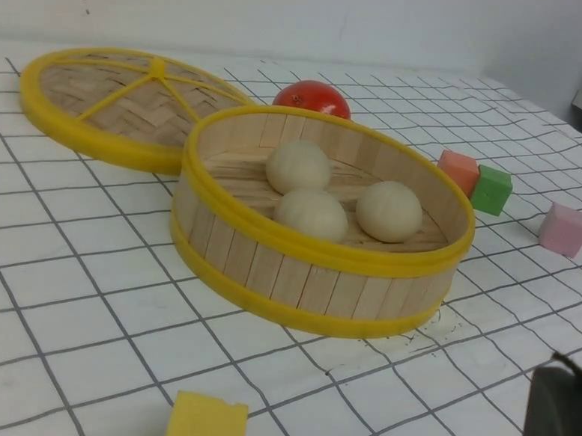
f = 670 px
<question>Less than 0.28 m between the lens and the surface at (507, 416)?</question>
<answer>no</answer>
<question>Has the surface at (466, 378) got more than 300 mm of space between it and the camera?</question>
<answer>yes</answer>
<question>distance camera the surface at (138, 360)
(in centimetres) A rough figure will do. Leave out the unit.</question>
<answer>37</answer>
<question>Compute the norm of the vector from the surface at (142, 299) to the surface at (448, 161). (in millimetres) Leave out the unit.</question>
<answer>375</answer>
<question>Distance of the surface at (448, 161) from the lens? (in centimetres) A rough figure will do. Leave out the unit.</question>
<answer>67</answer>
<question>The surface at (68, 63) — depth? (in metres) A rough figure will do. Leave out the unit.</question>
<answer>0.63</answer>
